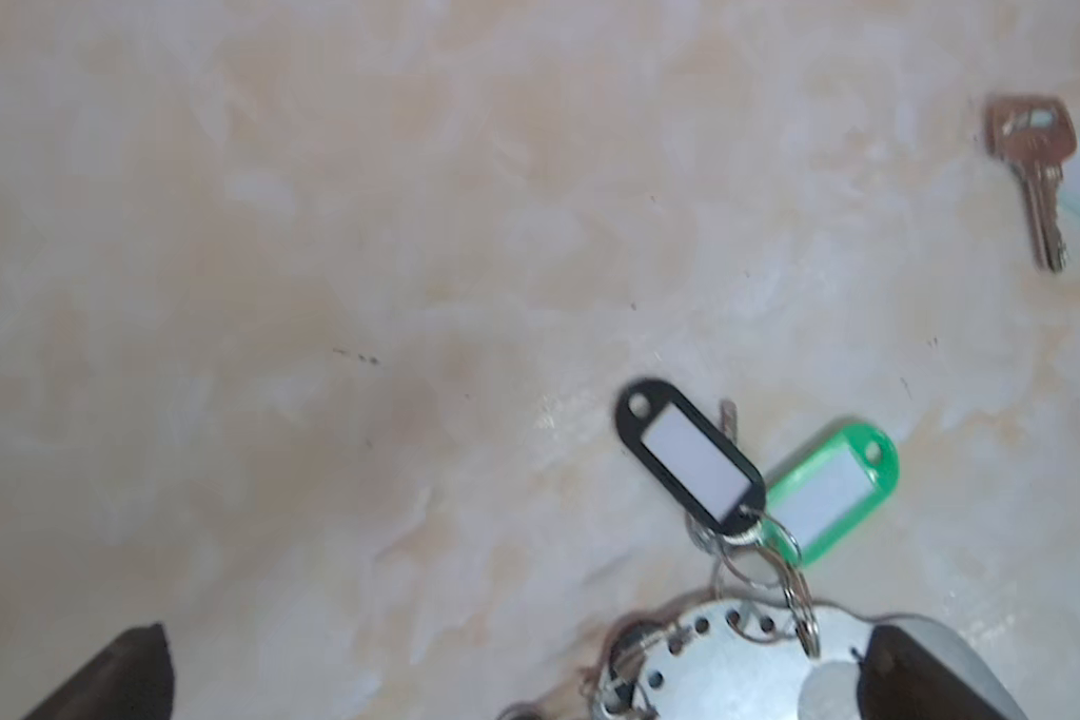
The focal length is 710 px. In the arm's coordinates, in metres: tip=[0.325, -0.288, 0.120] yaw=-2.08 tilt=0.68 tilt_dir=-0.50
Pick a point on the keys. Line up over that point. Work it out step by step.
Keys: pixel (1065, 176)
Where the gripper would land: (506, 534)
Gap right in the image ≈ 0.179 m
Gap up in the image ≈ 0.099 m
Image right, in the arm's axes = (cos(yaw), sin(yaw)) = (cos(-2.08), sin(-2.08)) = (-0.487, -0.873)
Image up, in the arm's axes = (-sin(yaw), cos(yaw)) = (0.873, -0.487)
Move = gap right × image right + gap up × image up = 0.179 × (-0.487, -0.873) + 0.099 × (0.873, -0.487) = (-0.001, -0.204) m
Target = tip + move = (0.325, -0.288) + (-0.001, -0.204) = (0.324, -0.492) m
Length of the move = √((-0.001)² + (-0.204)²) = 0.204 m
Lined up to begin with (within 0.02 m)? 0.204 ≥ 0.02, so no
